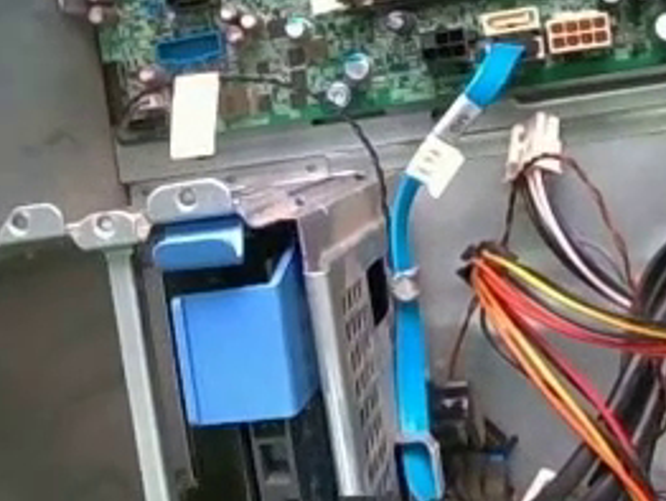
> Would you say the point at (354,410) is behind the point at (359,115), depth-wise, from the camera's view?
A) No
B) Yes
A) No
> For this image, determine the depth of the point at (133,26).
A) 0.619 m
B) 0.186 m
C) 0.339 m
C) 0.339 m
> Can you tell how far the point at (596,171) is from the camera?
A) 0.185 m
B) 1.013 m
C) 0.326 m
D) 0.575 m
C) 0.326 m
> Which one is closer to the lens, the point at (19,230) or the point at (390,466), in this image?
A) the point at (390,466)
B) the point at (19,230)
B) the point at (19,230)
